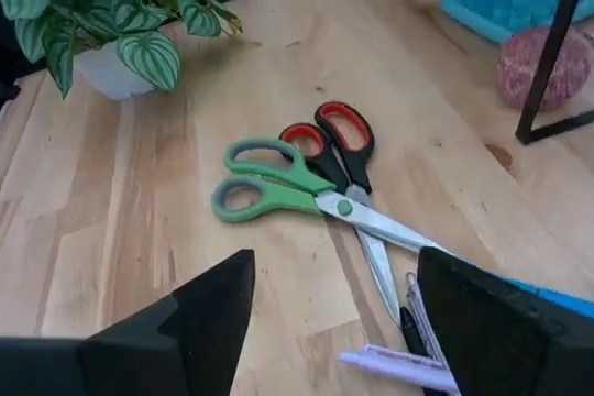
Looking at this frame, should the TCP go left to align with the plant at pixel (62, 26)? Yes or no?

Yes

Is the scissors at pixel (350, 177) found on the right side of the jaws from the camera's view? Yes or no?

Yes

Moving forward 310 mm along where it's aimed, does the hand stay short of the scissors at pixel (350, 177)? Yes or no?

No

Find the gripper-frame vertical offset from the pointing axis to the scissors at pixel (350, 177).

2.2 cm down

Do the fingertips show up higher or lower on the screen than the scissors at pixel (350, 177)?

Lower

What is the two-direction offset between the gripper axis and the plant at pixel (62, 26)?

22.9 cm left / 9.2 cm up

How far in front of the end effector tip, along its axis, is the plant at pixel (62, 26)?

26.0 cm

